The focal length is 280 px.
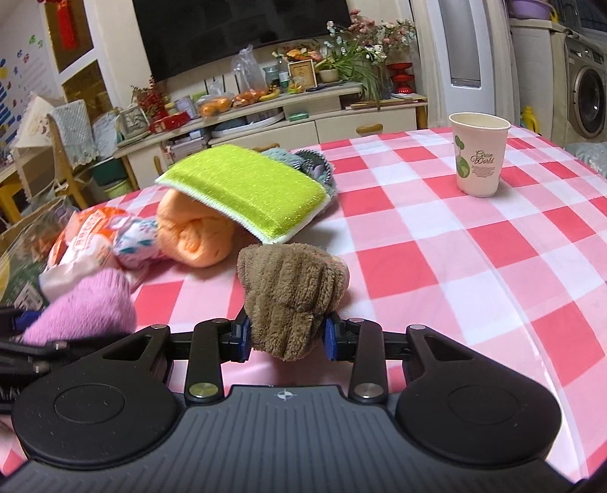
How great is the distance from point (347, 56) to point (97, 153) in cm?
157.7

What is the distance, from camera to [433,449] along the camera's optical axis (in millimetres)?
39

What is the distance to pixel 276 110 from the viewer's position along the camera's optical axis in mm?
1300

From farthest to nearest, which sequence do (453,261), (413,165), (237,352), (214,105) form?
(214,105), (413,165), (453,261), (237,352)

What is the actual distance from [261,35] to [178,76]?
0.534 metres

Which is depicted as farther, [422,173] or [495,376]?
[422,173]

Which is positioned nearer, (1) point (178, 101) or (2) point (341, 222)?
(2) point (341, 222)

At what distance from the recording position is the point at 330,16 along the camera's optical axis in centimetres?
113.6

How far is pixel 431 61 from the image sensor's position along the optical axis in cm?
103.9

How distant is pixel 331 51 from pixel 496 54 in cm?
86.5

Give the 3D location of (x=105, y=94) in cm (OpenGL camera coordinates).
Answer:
(-117.8, 98.2, -144.5)

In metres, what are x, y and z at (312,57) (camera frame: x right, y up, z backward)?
(0.148, 0.969, -1.271)

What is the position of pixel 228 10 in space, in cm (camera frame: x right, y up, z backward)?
(-28.8, 123.2, -112.7)

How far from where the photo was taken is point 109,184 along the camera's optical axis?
1544 mm

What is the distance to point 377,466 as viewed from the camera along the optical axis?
3.8cm

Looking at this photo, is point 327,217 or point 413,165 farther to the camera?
point 413,165

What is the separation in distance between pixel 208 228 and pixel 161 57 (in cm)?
157.4

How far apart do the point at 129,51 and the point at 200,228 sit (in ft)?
5.778

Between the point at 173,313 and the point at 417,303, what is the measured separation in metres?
0.208

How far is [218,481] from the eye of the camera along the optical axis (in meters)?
0.035

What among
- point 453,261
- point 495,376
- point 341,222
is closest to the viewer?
point 495,376

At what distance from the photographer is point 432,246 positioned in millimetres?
242

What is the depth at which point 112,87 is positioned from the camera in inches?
55.21
